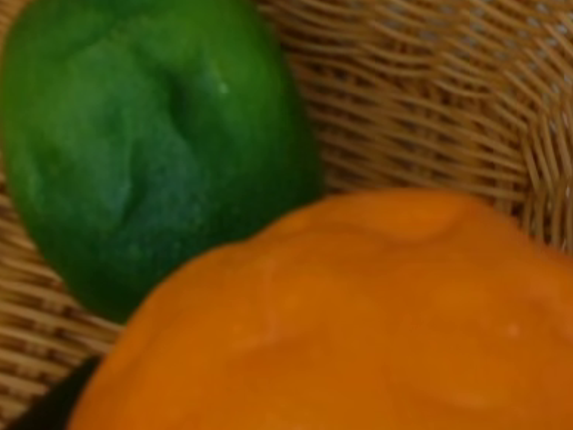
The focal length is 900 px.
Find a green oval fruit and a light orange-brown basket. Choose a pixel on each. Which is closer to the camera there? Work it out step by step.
Green oval fruit: pixel (157, 135), depth ≈ 17.3 cm
Light orange-brown basket: pixel (488, 34), depth ≈ 23.8 cm
Depths: 17.3 < 23.8
Closer to the camera: green oval fruit
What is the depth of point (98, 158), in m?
0.171
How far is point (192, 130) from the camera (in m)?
0.176
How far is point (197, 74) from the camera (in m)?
0.179
